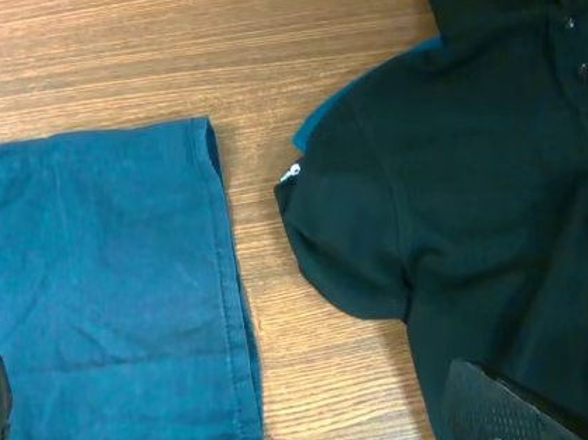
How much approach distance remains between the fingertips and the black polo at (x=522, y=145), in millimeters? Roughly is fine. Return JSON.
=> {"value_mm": 234}
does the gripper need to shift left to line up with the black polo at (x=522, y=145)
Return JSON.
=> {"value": false}
